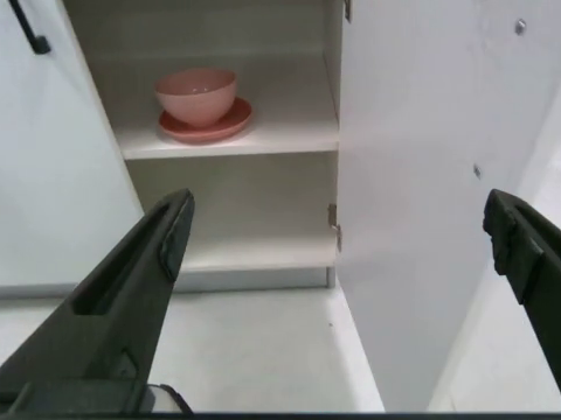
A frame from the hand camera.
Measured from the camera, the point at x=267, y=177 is 98 cm away.
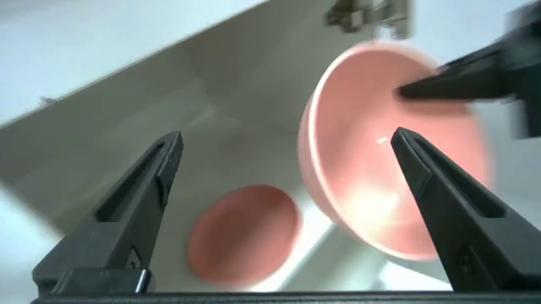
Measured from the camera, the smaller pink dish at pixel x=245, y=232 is 40 cm away.
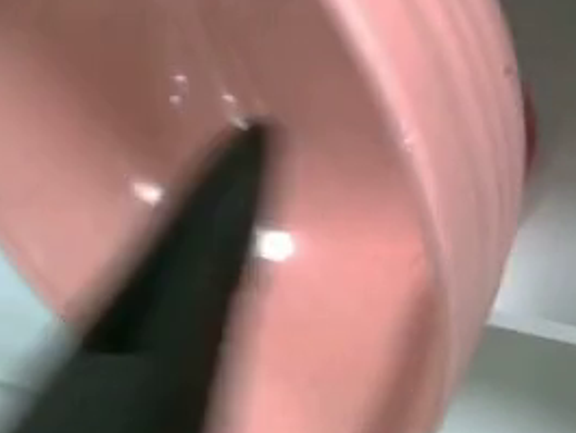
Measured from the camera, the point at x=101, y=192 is 20 cm away.
